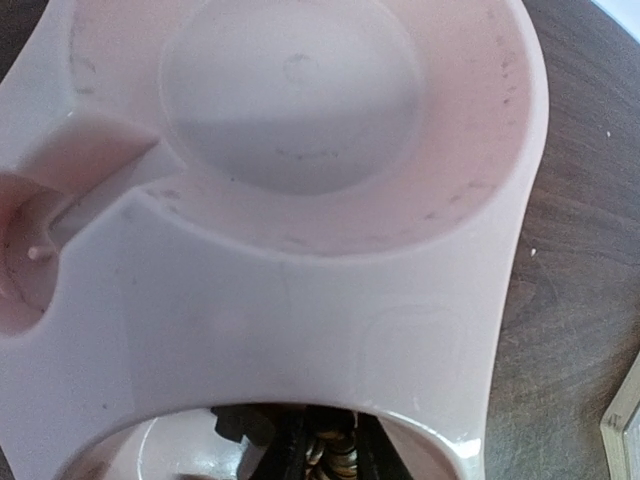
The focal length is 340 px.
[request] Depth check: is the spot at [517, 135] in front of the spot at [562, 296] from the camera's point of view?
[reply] Yes
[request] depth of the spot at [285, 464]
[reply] 0.064 m
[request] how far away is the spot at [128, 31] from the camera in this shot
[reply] 0.066 m
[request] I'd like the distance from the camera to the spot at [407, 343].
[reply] 0.066 m
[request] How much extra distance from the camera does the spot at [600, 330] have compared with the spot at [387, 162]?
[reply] 0.053 m
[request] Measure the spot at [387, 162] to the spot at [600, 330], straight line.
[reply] 0.182 m
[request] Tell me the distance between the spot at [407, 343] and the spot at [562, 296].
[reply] 0.137 m
